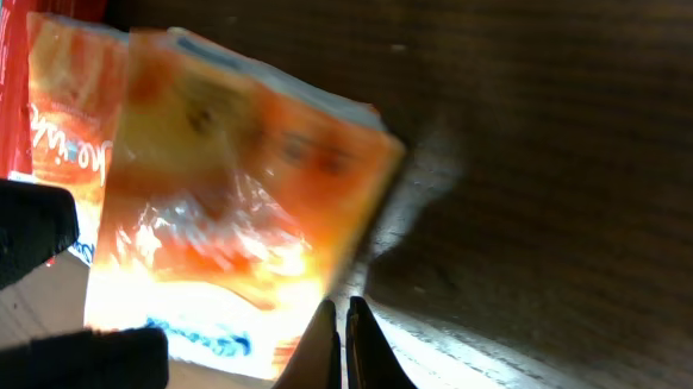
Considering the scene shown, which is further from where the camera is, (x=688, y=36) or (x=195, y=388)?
(x=195, y=388)

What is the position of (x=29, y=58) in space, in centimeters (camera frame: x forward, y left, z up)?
(11.1, 9.5, 4.1)

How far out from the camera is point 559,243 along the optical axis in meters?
0.080

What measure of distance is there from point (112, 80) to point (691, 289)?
0.439 ft

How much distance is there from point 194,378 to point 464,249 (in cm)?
12.5

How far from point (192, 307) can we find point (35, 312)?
196mm

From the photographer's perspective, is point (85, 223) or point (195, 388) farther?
point (195, 388)

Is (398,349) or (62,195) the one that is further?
(398,349)

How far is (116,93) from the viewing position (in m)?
0.097

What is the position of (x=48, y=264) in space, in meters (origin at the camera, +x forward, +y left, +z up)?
(0.196, 0.156, -0.037)

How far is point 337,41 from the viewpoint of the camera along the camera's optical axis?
93mm

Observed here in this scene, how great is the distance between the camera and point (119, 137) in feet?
0.268

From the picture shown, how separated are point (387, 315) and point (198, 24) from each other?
10.0 centimetres

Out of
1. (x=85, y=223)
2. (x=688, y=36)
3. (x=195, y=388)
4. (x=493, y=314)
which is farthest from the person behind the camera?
(x=195, y=388)

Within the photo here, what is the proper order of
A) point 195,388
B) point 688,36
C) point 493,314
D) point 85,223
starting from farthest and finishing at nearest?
point 195,388 > point 85,223 > point 493,314 > point 688,36

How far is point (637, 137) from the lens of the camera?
70mm

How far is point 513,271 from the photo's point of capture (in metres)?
0.085

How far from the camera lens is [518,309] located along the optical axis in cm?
8.7

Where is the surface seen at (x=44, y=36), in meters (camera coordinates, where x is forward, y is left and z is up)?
(0.105, 0.085, 0.045)

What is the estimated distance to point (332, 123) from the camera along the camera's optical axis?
0.253 feet

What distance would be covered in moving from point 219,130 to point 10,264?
5.5 cm

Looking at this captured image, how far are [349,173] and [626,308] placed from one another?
0.061 m

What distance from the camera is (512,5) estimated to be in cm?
7.5
